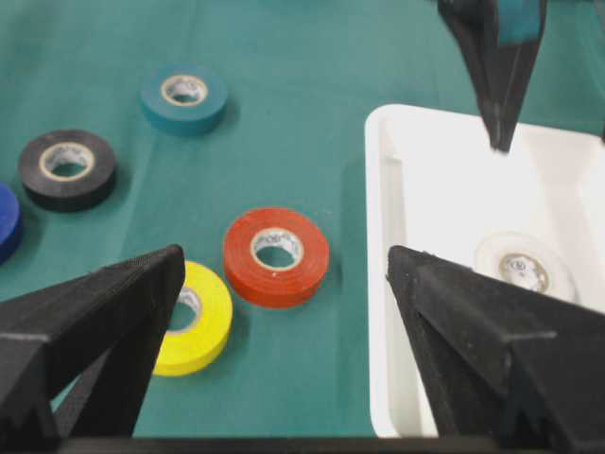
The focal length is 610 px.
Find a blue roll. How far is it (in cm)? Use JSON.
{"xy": [183, 96], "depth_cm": 50.9}
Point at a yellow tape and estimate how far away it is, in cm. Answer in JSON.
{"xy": [190, 349], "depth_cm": 36.1}
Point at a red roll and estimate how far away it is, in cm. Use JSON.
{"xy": [267, 286], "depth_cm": 39.5}
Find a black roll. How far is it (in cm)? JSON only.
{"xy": [74, 193], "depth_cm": 41.5}
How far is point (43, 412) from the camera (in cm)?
8.6
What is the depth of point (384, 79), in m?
0.57
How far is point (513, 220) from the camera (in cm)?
48.5
